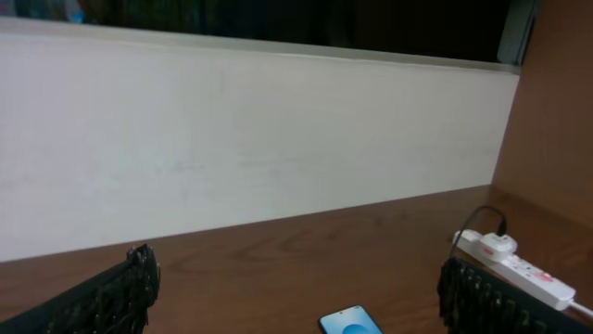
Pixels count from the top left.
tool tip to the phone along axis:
23 cm
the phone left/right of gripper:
Right
